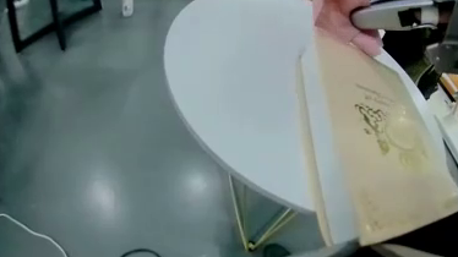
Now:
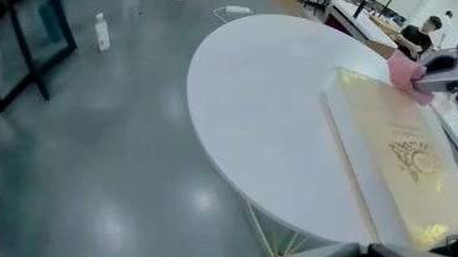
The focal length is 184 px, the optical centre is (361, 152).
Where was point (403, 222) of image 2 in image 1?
[347, 181]
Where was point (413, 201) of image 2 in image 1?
[368, 164]
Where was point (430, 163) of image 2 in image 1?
[405, 139]
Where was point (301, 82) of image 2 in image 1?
[286, 45]
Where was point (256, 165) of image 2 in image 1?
[207, 94]
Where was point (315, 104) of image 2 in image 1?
[293, 65]
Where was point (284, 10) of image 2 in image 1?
hidden
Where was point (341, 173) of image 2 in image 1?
[297, 127]
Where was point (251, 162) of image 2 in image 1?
[204, 90]
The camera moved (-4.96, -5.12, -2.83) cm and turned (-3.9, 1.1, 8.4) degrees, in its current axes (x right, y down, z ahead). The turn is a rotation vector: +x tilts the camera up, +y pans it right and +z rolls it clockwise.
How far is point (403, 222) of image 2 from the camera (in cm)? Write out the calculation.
Match in image 1: (347, 181)
Lens distortion: small
With the camera's turn undone = (347, 181) rotated by (3.9, -1.1, -8.4) degrees = (347, 170)
Disparity in x = 347 - 403 = -56 px
Pixels from centre = 347 - 361 = -14 px
Depth = (focal length * move right - pixels from centre * move ahead) / disparity = (184 * (-4.96) - (-14) * (-2.83)) / (-56) = (-912.64 - 39.62) / (-56) = -952.26 / (-56) = 17.0 cm
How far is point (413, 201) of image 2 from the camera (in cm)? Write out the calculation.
Match in image 1: (368, 164)
Lens distortion: small
With the camera's turn undone = (368, 164) rotated by (3.9, -1.1, -8.4) degrees = (365, 151)
Disparity in y = 151 - 201 = -50 px
Pixels from centre = 151 - 152 = -1 px
Depth = (focal length * move down - pixels from centre * move ahead) / disparity = (184 * (-5.12) - (-1) * (-2.83)) / (-50) = (-942.08 - 2.83) / (-50) = -944.91 / (-50) = 18.9 cm
